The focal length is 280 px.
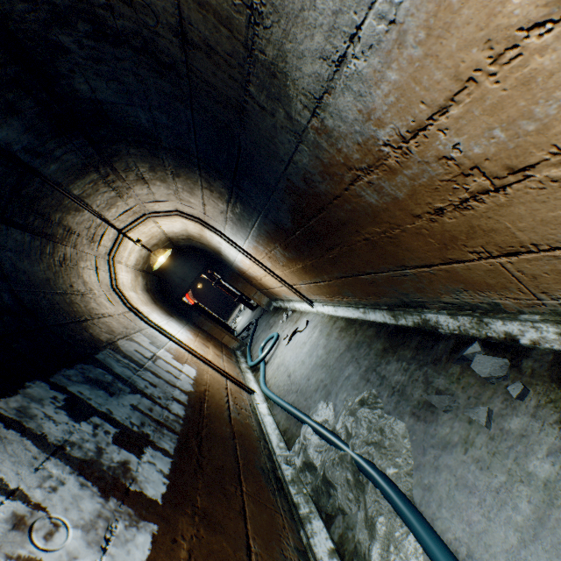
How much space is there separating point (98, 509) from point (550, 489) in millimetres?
1708

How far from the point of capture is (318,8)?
32.0 inches

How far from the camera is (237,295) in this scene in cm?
1099

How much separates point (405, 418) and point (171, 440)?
1505mm

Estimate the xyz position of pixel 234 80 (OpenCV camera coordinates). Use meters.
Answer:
(-0.21, -0.91, 1.28)

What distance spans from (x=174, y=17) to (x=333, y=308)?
128 inches

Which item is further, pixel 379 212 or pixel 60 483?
pixel 379 212

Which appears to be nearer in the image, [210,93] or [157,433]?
[210,93]

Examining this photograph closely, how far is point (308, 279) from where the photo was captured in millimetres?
3455

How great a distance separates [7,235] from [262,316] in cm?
680

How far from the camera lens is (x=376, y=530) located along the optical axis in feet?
4.77

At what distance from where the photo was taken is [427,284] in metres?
1.78

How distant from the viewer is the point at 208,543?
3.96 feet

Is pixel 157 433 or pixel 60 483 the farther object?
pixel 157 433

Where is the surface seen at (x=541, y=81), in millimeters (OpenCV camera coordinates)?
(610, -464, 656)

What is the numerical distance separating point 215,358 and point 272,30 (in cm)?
465

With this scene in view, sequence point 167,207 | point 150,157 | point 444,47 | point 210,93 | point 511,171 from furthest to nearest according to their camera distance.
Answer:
point 167,207
point 150,157
point 210,93
point 511,171
point 444,47

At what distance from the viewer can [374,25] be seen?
0.77m

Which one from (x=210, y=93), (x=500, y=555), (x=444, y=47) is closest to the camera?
(x=444, y=47)

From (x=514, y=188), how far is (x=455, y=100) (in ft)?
1.17

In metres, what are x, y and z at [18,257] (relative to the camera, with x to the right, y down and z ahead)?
(-1.97, -0.18, 2.12)

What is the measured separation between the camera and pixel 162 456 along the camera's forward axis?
1.54m

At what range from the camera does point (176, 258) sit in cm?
747
